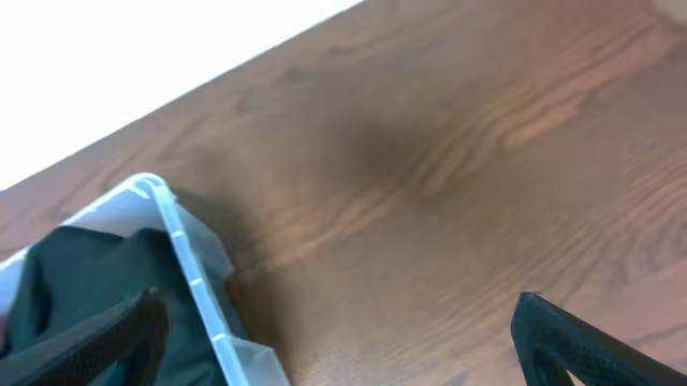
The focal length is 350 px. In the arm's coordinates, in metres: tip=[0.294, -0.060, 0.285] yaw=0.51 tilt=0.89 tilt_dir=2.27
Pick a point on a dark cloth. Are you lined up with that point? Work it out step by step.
Dark cloth: pixel (89, 268)
Spot straight below the gripper: (408, 346)
Error right in the image: about -0.261 m
Error up in the image: about 0.059 m
Image right, in the arm's axes = (cos(yaw), sin(yaw)) = (cos(0.51), sin(0.51)) = (0.873, 0.488)
Image up, in the arm's axes = (-sin(yaw), cos(yaw)) = (-0.488, 0.873)
Move = error right * image right + error up * image up = -0.261 * (0.873, 0.488) + 0.059 * (-0.488, 0.873) = (-0.257, -0.076) m
Target = tip + move = (0.294, -0.060) + (-0.257, -0.076) = (0.037, -0.136) m
Length of the move = sqrt((-0.257)^2 + (-0.076)^2) = 0.268 m
Lined up (within 0.02 m)? 0.268 >= 0.02, so no
